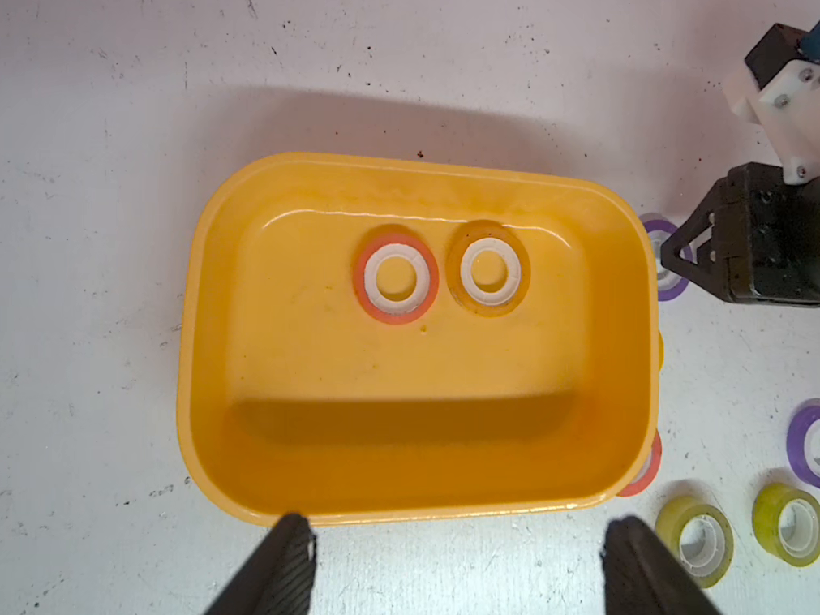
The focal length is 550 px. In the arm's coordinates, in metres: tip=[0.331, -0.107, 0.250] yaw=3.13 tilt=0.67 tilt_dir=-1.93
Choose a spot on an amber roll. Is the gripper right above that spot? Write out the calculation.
Amber roll: pixel (488, 268)
Where the gripper would land: (350, 394)
Gap right in the picture ≈ 0.084 m
Gap up in the picture ≈ 0.071 m
Picture right, in the arm's axes = (cos(yaw), sin(yaw)) = (cos(3.13), sin(3.13)) = (-1.000, 0.012)
Picture up, in the arm's axes = (-sin(yaw), cos(yaw)) = (-0.012, -1.000)
Move = gap right · picture right + gap up · picture up = 0.084 · (-1.000, 0.012) + 0.071 · (-0.012, -1.000) = (-0.085, -0.070) m
Target = tip + move = (0.331, -0.107) + (-0.085, -0.070) = (0.246, -0.177) m
Length of the move = √((-0.085)² + (-0.070)²) = 0.110 m
Lined up (within 0.02 m)? 0.110 ≥ 0.02, so no
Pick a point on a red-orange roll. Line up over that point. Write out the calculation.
Red-orange roll: pixel (395, 277)
Where the gripper would land: (350, 394)
Gap right in the picture ≈ 0.024 m
Gap up in the picture ≈ 0.065 m
Picture right, in the arm's axes = (cos(yaw), sin(yaw)) = (cos(3.13), sin(3.13)) = (-1.000, 0.012)
Picture up, in the arm's axes = (-sin(yaw), cos(yaw)) = (-0.012, -1.000)
Move = gap right · picture right + gap up · picture up = 0.024 · (-1.000, 0.012) + 0.065 · (-0.012, -1.000) = (-0.025, -0.065) m
Target = tip + move = (0.331, -0.107) + (-0.025, -0.065) = (0.306, -0.172) m
Length of the move = √((-0.025)² + (-0.065)²) = 0.070 m
Lined up before moving (within 0.02 m)? 0.070 ≥ 0.02, so no
